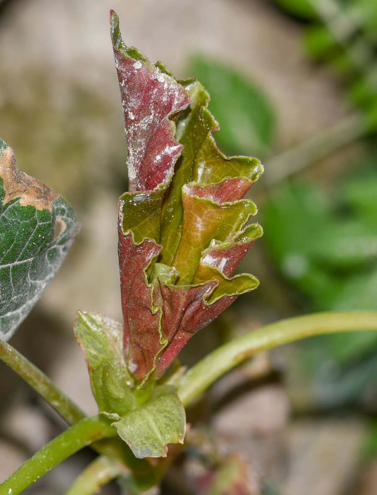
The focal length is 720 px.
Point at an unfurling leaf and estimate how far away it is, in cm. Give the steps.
Position in the image: (167, 250)
Edge pixels: (143, 454), (188, 80)
Apparent span = √((188 − 143)² + (454 − 80)²) = 377 px
Physical span ≈ 4.3 cm
Distance from the camera = focal length × physical span ÷ apparent span = 720 × 4.3 ÷ 377 = 8.2 cm
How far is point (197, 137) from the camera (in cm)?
8.5
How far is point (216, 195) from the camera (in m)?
0.082
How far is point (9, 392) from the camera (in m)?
0.124
